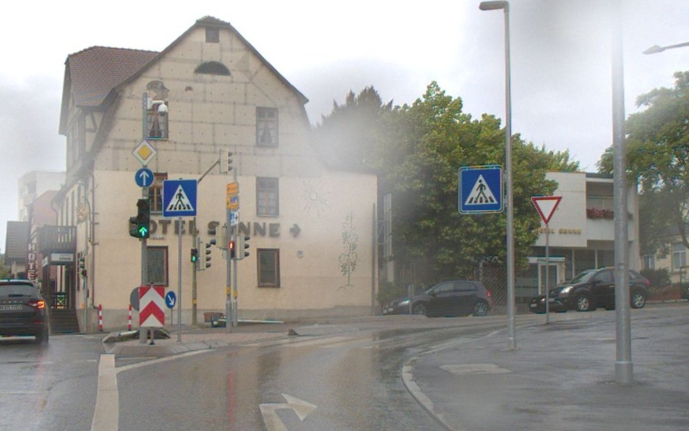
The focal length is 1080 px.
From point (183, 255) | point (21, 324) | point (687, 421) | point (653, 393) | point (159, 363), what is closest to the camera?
point (687, 421)

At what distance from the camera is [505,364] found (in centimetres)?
1624

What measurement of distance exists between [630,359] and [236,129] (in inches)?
1297

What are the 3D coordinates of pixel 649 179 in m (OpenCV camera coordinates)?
(16.73, -1.86, 60.91)

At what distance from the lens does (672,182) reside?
5964 centimetres

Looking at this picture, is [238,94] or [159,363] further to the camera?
[238,94]

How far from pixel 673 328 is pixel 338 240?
89.3 feet

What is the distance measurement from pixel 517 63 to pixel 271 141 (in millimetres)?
34532

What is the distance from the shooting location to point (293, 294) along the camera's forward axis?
48157 millimetres

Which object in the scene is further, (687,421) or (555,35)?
(555,35)

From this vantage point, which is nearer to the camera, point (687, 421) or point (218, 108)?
point (687, 421)

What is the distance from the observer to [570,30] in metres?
19.6

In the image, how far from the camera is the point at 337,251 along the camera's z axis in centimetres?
4921

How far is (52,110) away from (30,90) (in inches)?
24.1

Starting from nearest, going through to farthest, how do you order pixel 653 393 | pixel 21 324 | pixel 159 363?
1. pixel 653 393
2. pixel 159 363
3. pixel 21 324

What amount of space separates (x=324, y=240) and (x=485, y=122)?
10660 millimetres

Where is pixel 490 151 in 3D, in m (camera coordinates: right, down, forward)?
(6.89, -2.88, 51.98)

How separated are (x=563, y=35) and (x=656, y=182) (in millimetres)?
43186

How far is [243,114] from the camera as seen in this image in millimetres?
48242

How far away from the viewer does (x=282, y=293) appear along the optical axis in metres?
48.0

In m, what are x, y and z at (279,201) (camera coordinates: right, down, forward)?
(-2.95, -0.59, 48.45)

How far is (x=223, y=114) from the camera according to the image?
47863 mm

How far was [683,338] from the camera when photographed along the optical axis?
19947 millimetres
